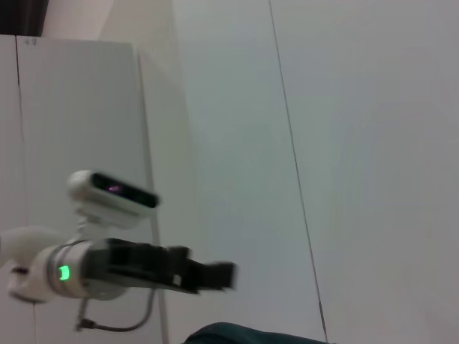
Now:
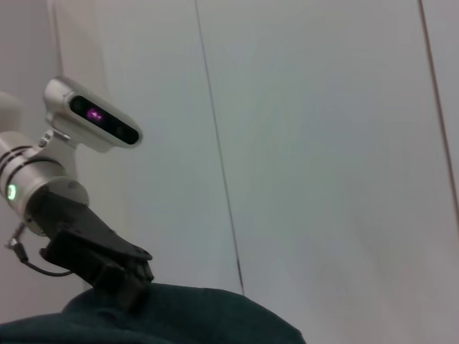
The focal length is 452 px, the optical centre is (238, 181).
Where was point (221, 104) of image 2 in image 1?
[307, 144]
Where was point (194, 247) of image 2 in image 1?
[276, 285]
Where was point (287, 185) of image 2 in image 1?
[378, 226]
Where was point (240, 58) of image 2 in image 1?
[328, 99]
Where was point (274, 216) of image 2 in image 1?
[363, 257]
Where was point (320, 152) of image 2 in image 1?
[415, 194]
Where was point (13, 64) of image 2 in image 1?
[107, 105]
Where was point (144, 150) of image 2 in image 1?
[227, 186]
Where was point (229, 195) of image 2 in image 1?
[314, 234]
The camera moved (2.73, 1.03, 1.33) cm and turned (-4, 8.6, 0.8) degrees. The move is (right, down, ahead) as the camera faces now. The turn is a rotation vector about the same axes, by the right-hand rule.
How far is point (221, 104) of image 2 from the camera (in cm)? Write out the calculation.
In image 1: (307, 144)
Lens distortion: small
With the camera's turn undone = (307, 144) rotated by (4, -8.6, -0.8) degrees = (238, 112)
Shift in x = 238 - 221 = 17 px
Pixels from centre = 238 - 238 = 0 px
Depth = (focal length * move right - pixels from centre * move ahead) / shift = (452 * 2.73 - 0 * 1.33) / 17 = (1233.96 - 0) / 17 = 1233.96 / 17 = 72.6 cm
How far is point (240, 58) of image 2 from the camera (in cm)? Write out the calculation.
In image 1: (328, 99)
Lens distortion: small
With the camera's turn undone = (328, 99) rotated by (4, -8.6, -0.8) degrees = (258, 67)
Shift in x = 258 - 240 = 18 px
Pixels from centre = 258 - 238 = 20 px
Depth = (focal length * move right - pixels from centre * move ahead) / shift = (452 * 2.73 - 20 * 1.33) / 18 = (1233.96 - 26.6) / 18 = 1207.36 / 18 = 67.1 cm
